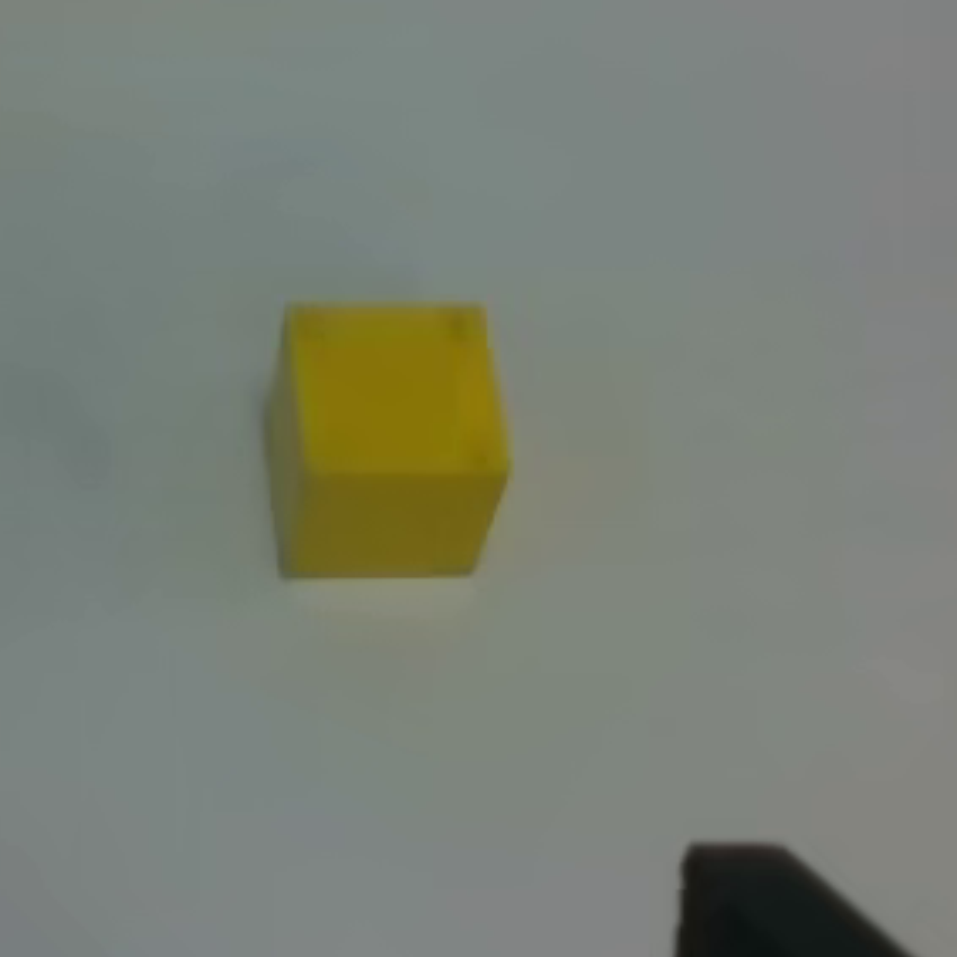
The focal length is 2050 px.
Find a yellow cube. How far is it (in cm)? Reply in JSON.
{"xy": [387, 404], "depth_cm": 38.0}
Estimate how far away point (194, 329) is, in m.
0.436
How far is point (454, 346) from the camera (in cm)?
38.8
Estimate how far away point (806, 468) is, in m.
0.421
